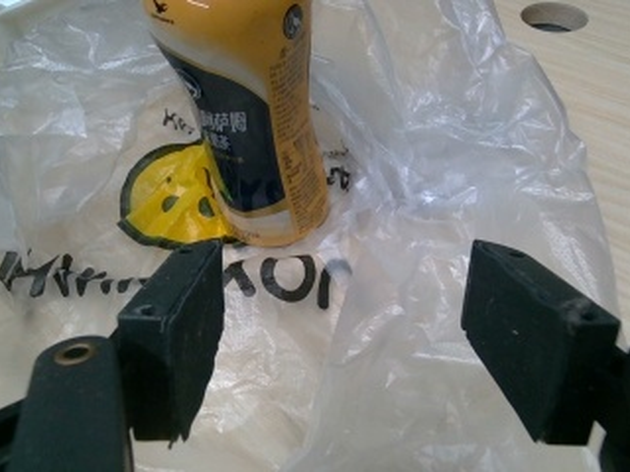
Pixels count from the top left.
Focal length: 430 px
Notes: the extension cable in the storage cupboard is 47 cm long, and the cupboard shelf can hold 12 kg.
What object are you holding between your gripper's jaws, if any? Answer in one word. Nothing
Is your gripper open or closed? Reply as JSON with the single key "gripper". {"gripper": "open"}
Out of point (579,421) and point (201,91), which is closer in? Point (579,421).
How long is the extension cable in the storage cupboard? The extension cable in the storage cupboard is 47 cm long.
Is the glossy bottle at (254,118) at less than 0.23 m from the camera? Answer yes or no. Yes.
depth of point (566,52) Approx. 0.316 m.
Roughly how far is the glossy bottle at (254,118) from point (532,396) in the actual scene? Approx. 0.127 m.
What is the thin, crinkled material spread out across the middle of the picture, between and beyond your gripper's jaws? It is a translucent plastic bag with printing on it.
